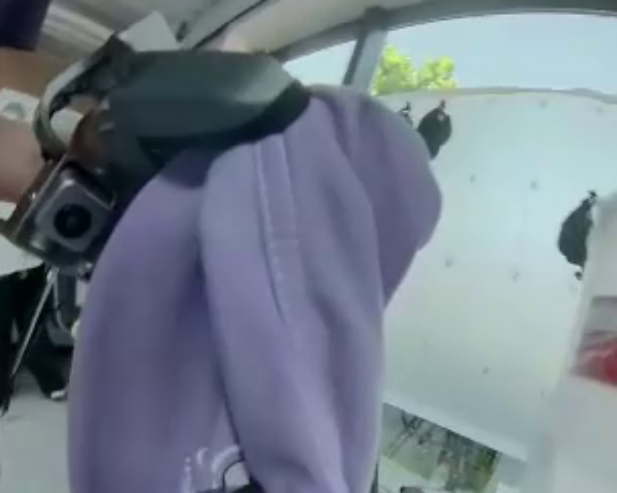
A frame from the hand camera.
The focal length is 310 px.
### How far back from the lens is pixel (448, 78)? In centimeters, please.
It's about 121.7 cm away.

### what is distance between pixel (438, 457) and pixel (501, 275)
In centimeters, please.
64.3 cm or so.

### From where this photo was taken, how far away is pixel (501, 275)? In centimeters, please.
The camera is 86.3 cm from pixel (501, 275).

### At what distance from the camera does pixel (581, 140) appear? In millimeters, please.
The depth is 815 mm.

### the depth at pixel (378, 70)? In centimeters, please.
148.6 cm or so.

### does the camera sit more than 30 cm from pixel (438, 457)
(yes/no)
Yes

